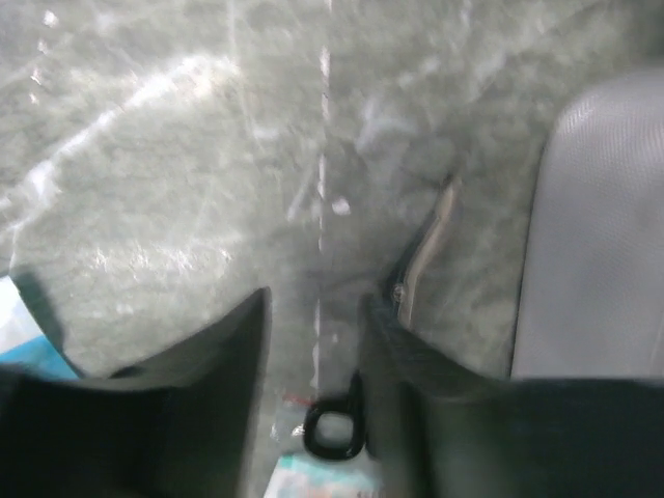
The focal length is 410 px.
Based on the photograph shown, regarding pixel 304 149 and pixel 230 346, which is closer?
pixel 230 346

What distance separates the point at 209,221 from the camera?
0.17 meters

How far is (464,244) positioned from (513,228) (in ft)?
0.07

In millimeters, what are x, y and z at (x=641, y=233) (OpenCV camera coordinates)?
(90, -5, 116)

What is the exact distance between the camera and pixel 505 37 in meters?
0.16

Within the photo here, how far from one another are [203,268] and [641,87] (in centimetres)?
17.4

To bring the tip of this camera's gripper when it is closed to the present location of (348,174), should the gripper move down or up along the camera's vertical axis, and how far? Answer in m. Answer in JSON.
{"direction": "up", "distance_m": 0.049}

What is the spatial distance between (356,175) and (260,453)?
0.474 ft

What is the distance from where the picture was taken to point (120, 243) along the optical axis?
0.558 feet

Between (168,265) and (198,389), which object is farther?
(168,265)

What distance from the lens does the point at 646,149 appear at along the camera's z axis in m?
0.12

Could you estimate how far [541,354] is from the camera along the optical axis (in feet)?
0.54

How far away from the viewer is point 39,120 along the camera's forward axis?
155mm

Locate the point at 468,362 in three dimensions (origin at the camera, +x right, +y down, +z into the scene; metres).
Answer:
(0.067, 0.054, 0.196)

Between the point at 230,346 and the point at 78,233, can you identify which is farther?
the point at 78,233

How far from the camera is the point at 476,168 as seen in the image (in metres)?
0.17

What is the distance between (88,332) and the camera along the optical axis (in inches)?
7.09

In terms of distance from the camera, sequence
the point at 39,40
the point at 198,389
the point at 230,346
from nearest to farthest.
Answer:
the point at 198,389 < the point at 230,346 < the point at 39,40

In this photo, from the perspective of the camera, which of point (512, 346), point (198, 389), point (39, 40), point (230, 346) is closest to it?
point (198, 389)

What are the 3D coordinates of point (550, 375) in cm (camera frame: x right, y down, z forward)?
(8.7, 4.9, 15.8)

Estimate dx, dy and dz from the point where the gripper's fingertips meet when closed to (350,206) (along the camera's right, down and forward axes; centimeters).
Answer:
(1.4, -3.7, 2.3)

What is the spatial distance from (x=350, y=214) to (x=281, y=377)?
0.08 m

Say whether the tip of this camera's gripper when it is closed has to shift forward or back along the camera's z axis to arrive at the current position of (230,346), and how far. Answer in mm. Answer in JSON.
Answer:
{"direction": "back", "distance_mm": 57}

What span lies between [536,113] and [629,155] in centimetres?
5.0

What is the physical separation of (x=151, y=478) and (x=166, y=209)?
0.13m

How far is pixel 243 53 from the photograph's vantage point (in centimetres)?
15.3

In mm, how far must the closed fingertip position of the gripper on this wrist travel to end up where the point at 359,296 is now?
39
